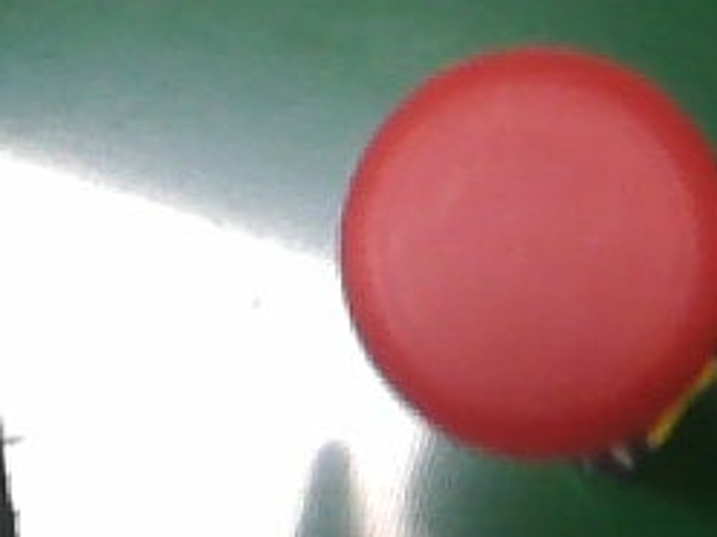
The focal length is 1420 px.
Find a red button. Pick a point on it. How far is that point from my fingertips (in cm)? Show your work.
Where the fingertips would meet: pixel (441, 504), depth ≈ 11.7 cm
Red button: pixel (539, 217), depth ≈ 10.9 cm
Ahead = object depth - fingertip depth = 10.9 - 11.7 = -0.8 cm
Right of the fingertips ≈ 0.7 cm
Down from the fingertips ≈ -2.4 cm
Straight-line distance = sqrt(ahead^2 + right^2 + down^2) = sqrt((-0.8)^2 + 0.7^2 + (-2.4)^2) = 2.6 cm
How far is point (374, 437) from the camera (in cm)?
20.3
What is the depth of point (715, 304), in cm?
10.7
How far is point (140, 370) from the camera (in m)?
0.209
